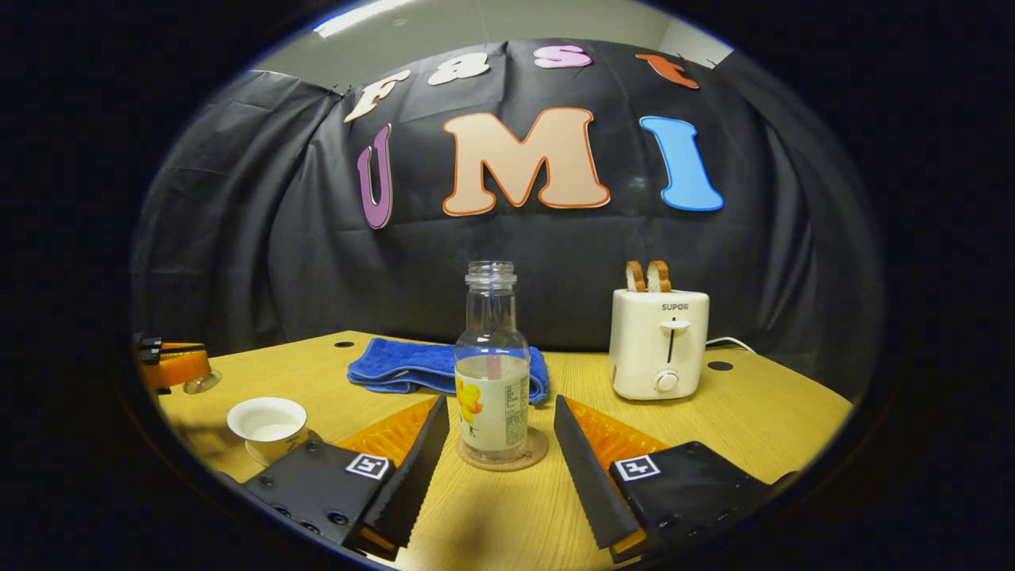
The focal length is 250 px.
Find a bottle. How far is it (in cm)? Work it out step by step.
Position in the image: (492, 347)
Opposite edges: (455, 362), (529, 362)
Apparent size = 529 − 455 = 74 px
Real size ≈ 5.4 cm
Distance from the camera = focal length × real size ÷ apparent size = 250 × 5.4 ÷ 74 = 18.2 cm
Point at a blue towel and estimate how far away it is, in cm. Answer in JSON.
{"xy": [396, 367], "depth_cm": 33.4}
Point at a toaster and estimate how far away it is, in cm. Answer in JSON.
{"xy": [660, 318], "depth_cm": 26.3}
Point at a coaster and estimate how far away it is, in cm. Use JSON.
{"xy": [537, 442], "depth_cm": 21.9}
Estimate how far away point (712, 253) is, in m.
0.42
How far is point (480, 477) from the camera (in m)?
0.17
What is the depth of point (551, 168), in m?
0.49
